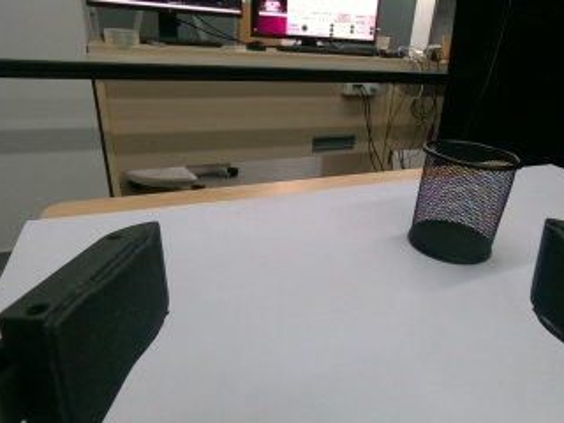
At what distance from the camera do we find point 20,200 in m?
1.28

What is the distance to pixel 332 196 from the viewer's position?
1.606 ft

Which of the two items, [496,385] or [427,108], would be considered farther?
[427,108]

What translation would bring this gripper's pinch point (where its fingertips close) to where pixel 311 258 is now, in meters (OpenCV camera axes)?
(0.010, 0.035, 0.239)

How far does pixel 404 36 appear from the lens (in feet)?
10.56

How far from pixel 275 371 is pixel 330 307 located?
7.3 cm

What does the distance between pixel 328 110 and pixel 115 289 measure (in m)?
1.58

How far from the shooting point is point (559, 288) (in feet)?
0.26

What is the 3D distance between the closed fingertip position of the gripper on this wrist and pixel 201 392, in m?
0.15

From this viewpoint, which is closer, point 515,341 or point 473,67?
point 515,341

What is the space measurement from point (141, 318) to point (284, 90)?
1.48 meters

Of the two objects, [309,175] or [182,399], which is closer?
[182,399]

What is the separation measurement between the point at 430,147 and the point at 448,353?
0.20 m

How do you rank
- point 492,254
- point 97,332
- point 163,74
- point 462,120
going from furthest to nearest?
point 462,120
point 163,74
point 492,254
point 97,332

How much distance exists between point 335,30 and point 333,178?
1.39m

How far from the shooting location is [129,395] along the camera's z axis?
216 millimetres

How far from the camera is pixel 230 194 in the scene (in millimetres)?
534

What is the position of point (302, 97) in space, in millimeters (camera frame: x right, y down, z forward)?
(82, -451, 1514)

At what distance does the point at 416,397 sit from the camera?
0.21 meters

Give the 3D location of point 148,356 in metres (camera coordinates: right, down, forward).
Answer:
(-0.082, 0.090, 0.242)

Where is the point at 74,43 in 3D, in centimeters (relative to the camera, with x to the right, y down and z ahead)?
(-60.4, -49.4, 115.9)

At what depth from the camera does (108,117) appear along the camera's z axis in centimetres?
130.9

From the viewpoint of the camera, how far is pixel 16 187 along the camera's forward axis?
4.143 ft

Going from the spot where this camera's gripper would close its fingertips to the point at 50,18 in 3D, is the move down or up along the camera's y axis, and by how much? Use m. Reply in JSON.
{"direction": "up", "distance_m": 0.551}

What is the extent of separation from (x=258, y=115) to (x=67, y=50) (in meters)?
0.64

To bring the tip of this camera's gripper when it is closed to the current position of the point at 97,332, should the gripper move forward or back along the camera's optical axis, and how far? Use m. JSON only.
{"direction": "back", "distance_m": 0.046}

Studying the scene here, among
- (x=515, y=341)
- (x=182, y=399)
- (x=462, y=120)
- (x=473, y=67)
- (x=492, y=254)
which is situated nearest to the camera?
(x=182, y=399)
